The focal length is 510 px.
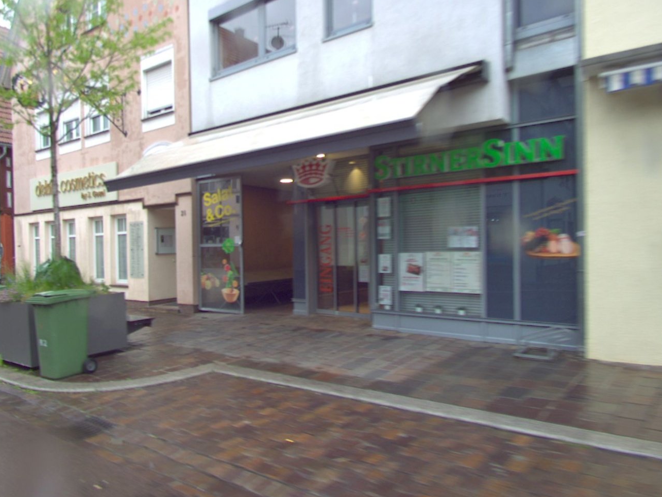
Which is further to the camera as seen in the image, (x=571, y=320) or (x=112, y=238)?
(x=112, y=238)

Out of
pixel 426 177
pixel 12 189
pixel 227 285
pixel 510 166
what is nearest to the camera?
pixel 510 166

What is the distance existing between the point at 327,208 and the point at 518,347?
179 inches

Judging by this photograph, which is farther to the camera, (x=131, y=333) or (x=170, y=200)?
(x=170, y=200)

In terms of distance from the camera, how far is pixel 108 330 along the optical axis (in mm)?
7211

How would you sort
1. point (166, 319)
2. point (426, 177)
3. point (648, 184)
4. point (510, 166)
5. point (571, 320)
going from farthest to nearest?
1. point (166, 319)
2. point (426, 177)
3. point (510, 166)
4. point (571, 320)
5. point (648, 184)

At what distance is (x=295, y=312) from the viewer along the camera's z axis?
11119mm

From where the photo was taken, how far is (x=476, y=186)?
7.93m

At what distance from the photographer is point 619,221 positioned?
641 cm

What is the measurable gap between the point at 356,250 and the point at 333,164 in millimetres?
1800

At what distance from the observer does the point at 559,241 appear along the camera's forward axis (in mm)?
7125

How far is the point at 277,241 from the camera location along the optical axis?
14576 mm

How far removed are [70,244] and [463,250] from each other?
12.1 metres

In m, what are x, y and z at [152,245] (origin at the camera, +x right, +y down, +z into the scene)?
(-4.50, -0.07, 12.52)

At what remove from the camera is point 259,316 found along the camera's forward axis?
1057 cm

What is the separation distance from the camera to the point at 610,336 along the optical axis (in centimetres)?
648

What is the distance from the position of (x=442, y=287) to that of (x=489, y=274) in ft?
2.49

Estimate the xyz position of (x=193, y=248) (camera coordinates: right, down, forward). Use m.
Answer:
(-3.16, 0.01, 11.48)

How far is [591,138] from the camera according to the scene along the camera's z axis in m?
6.83

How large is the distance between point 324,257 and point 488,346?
3.90 metres

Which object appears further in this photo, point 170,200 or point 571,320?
point 170,200

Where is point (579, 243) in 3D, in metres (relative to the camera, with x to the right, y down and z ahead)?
(3.12, -0.06, 6.99)

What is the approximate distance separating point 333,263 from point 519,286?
12.5 feet
